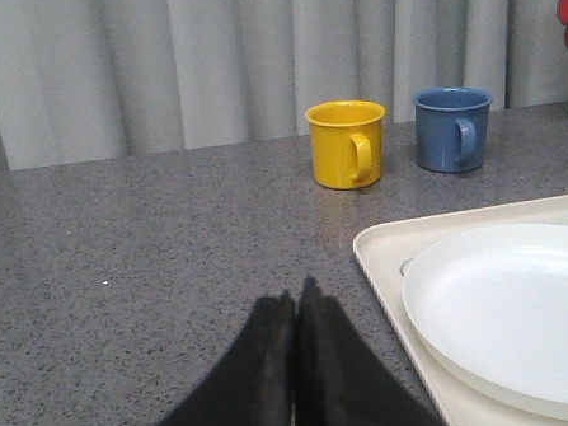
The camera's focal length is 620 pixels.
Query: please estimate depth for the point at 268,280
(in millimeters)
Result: 465 mm
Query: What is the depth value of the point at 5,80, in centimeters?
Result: 68.1 cm
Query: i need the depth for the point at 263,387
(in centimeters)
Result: 8.4 cm
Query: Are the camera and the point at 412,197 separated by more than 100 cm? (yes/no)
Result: No
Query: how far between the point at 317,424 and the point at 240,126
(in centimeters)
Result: 67.9 cm
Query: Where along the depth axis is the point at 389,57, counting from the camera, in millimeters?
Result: 765 mm
